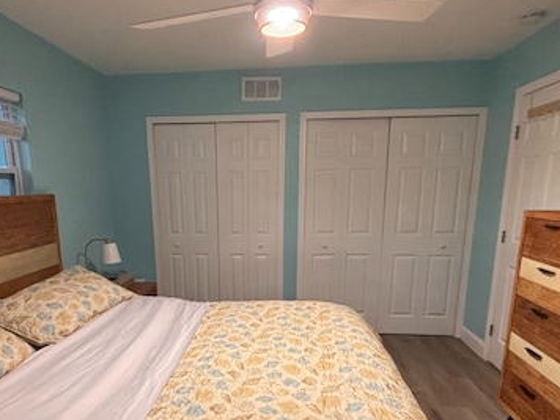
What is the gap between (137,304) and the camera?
177 centimetres

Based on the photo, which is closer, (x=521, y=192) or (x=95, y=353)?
(x=95, y=353)

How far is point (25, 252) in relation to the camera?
5.31 feet

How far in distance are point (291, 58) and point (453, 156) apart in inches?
61.3

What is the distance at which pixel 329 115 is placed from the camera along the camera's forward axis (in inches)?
105

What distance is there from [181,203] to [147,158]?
0.52 m

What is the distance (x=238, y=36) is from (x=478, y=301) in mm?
2743

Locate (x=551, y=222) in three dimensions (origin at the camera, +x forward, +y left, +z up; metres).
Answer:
(1.51, -1.15, -0.05)

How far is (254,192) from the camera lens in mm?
2788

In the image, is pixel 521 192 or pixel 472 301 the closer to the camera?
pixel 521 192

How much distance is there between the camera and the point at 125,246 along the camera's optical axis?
2.82m

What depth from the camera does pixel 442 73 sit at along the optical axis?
2613 millimetres

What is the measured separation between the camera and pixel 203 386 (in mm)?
1105

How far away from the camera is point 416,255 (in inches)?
115

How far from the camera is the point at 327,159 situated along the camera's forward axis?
108 inches

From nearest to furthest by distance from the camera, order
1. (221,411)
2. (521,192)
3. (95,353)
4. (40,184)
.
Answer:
(221,411)
(95,353)
(40,184)
(521,192)

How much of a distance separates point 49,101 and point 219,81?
130 cm

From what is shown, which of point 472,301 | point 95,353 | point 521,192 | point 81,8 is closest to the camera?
point 95,353

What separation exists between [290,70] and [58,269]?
7.61 feet

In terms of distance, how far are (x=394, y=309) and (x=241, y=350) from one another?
6.66 feet

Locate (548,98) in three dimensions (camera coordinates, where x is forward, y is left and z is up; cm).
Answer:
(211, -162, 70)

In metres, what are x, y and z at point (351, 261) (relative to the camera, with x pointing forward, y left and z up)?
(2.92, -0.60, -0.46)

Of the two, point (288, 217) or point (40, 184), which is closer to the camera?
point (40, 184)
